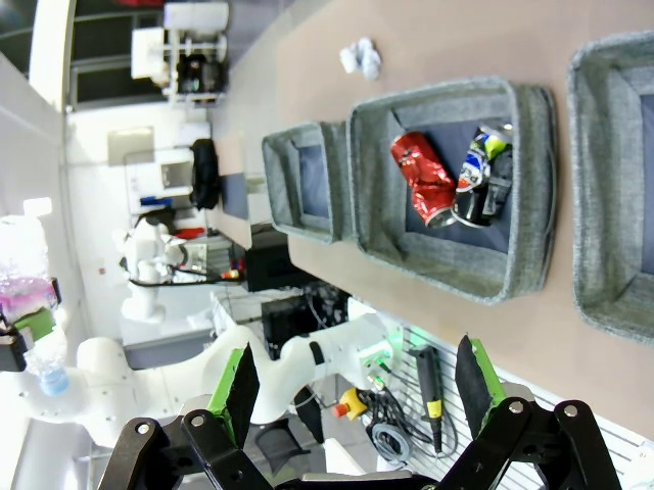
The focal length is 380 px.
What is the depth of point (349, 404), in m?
1.015
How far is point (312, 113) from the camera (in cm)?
78.2
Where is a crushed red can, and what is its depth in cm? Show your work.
Location: (425, 174)
Edges: (409, 186), (447, 171)
Size in pixels = sqrt((447 - 409)**2 + (186 - 171)**2) = 41 px
Actual size ~ 5.2 cm
Distance = focal length * actual size / size in pixels = 380 * 5.2 / 41 = 48.2 cm
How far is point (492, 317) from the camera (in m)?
0.440
